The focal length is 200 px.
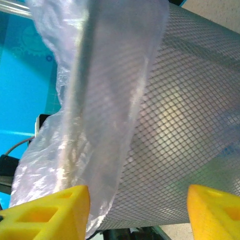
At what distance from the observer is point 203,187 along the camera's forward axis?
82mm

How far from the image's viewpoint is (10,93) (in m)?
0.802

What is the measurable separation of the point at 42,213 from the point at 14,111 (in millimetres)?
826

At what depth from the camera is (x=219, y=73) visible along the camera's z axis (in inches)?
4.93

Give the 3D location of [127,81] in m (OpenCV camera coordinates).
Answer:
(0.004, -0.020, 0.101)

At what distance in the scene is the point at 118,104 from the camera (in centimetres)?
10.1

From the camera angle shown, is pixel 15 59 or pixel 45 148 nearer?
pixel 45 148

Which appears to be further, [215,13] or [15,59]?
[15,59]

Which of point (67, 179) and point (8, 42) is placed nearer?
point (67, 179)

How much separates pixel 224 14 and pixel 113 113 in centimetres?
45.1

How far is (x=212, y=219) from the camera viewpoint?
0.203 ft

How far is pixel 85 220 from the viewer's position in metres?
0.087

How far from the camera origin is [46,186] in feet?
0.366

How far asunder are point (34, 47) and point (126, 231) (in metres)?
0.770

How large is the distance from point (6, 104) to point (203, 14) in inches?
29.83

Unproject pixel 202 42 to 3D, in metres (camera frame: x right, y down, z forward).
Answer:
(0.056, -0.052, 0.127)

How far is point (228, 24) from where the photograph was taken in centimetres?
39.7
